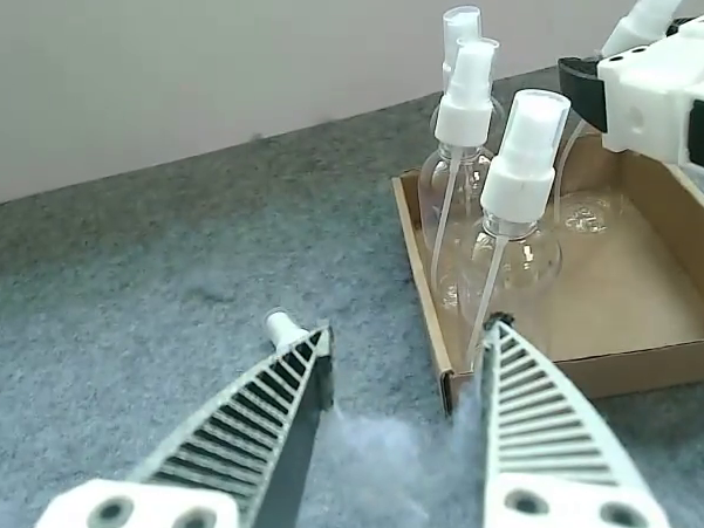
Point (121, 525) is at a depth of 7.2 centimetres.
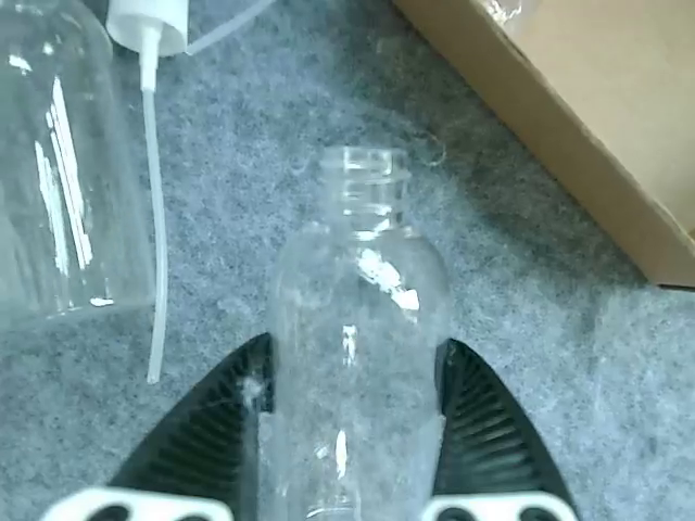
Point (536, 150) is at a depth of 16.1 centimetres.
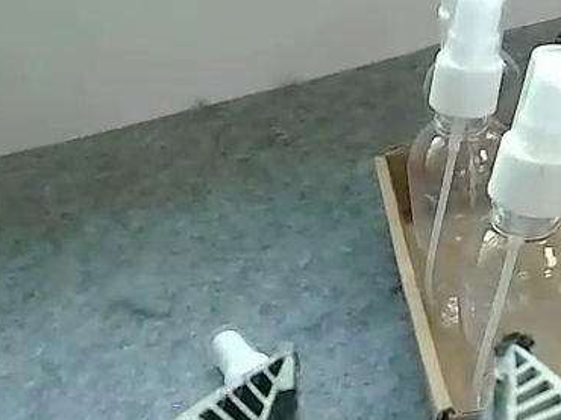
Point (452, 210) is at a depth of 25.7 centimetres.
